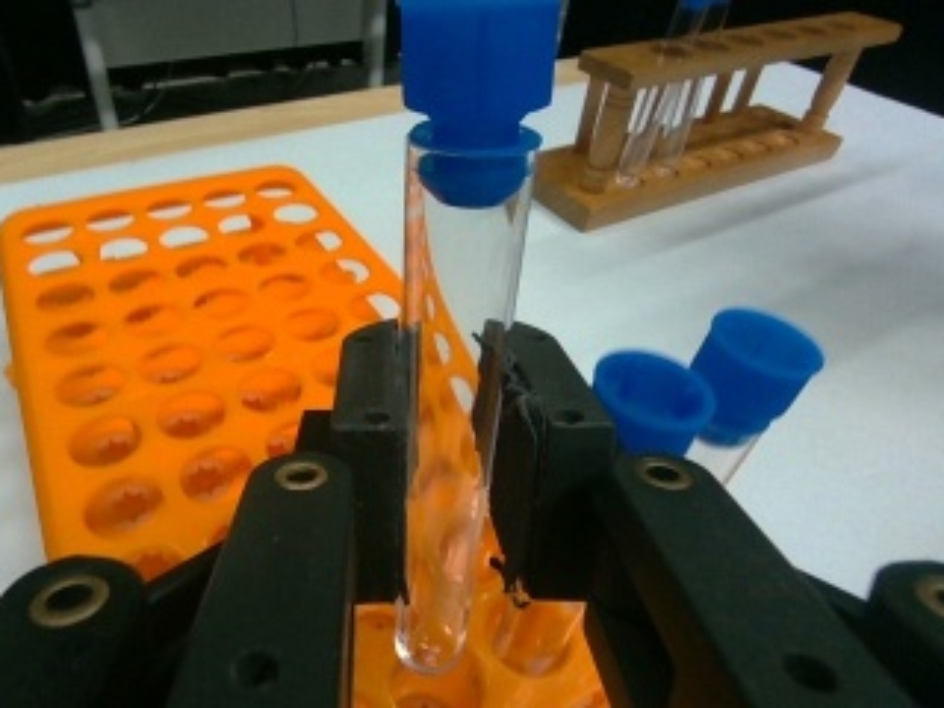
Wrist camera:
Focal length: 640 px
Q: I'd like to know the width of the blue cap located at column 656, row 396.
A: 1.3 cm
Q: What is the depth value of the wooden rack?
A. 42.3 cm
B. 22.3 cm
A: A
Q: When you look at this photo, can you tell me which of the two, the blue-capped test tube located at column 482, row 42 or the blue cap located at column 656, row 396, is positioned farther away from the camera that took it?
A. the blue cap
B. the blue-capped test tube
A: A
